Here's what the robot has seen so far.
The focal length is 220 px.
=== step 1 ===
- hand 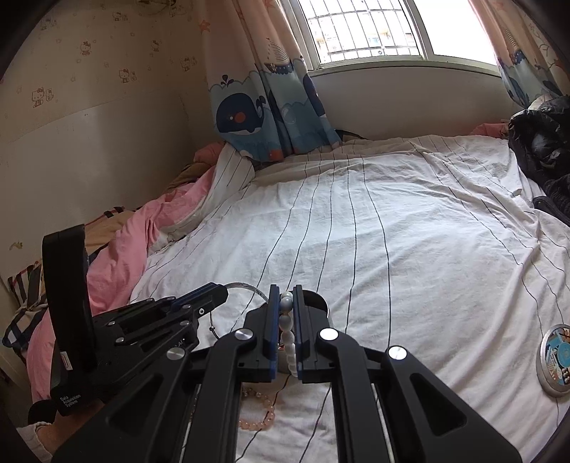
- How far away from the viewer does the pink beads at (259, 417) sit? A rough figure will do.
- 18 cm
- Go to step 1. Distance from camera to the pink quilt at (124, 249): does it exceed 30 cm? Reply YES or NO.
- YES
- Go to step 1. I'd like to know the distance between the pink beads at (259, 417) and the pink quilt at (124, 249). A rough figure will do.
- 47 cm
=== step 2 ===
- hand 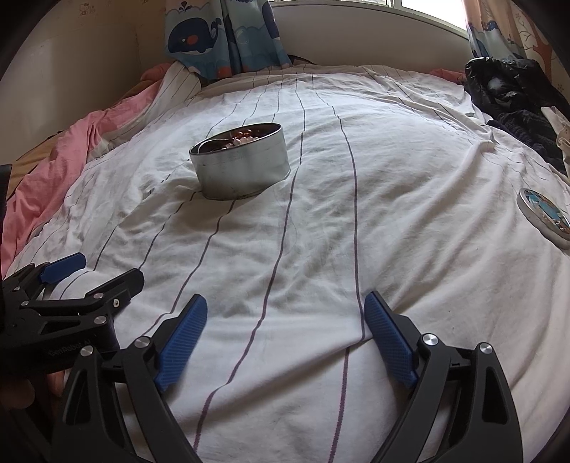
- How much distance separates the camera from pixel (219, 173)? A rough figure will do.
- 18 cm
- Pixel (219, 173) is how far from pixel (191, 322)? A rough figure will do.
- 13 cm
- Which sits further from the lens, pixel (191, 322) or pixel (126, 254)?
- pixel (126, 254)
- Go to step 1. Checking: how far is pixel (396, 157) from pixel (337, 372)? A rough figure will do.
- 79 cm
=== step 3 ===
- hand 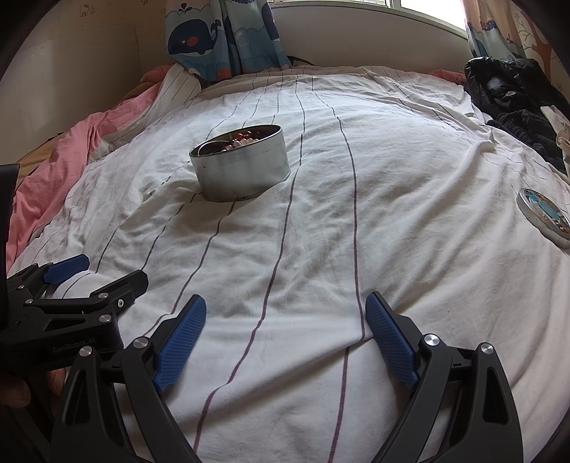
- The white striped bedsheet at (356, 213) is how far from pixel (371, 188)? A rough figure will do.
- 3 cm
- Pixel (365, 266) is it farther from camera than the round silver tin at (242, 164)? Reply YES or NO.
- NO
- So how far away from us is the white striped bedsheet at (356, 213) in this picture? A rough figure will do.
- 16 cm
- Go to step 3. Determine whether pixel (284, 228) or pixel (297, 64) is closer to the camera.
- pixel (284, 228)
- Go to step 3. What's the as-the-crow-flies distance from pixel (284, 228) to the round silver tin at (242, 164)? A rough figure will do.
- 7 cm
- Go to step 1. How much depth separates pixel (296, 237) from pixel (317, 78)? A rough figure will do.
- 36 cm
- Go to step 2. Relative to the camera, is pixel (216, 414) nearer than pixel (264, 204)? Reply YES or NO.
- YES
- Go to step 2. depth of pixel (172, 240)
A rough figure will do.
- 16 cm
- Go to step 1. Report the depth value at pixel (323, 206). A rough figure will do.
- 58 cm
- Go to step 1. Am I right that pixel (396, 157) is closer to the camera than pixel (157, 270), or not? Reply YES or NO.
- NO
